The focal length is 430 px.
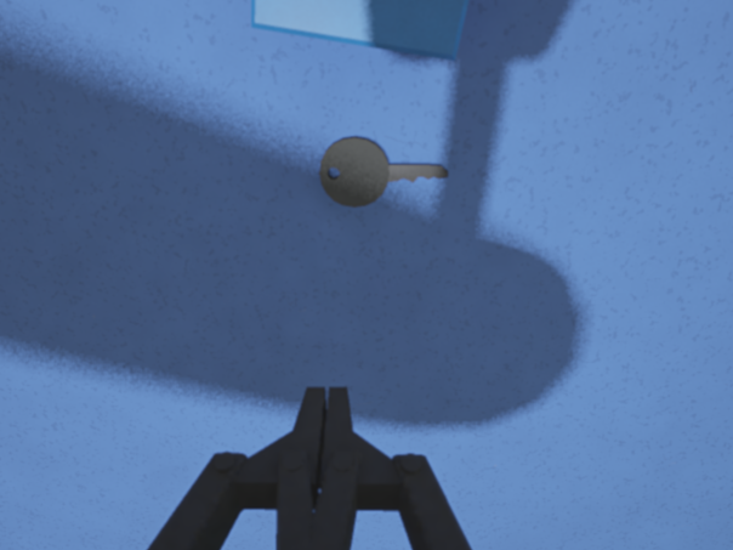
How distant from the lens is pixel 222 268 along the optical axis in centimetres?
16.5

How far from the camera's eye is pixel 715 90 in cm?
13.3

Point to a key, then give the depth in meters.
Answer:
(367, 171), 0.143 meters

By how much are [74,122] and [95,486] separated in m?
0.194

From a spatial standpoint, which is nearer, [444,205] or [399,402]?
[444,205]

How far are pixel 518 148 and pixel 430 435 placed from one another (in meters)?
0.136

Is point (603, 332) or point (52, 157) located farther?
point (603, 332)

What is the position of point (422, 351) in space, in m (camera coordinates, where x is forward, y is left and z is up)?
(0.182, -0.024, -0.032)

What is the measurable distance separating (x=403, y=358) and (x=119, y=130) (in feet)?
0.442

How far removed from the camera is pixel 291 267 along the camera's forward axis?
16.4cm

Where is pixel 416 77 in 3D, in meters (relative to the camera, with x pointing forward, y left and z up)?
(0.132, -0.015, 0.060)

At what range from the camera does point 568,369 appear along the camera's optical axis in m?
0.186

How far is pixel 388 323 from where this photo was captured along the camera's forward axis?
0.577ft

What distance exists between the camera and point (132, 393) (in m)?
0.197

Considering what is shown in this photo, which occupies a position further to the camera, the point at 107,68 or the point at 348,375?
the point at 348,375

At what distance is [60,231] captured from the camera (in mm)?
158

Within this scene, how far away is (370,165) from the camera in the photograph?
14.2 centimetres
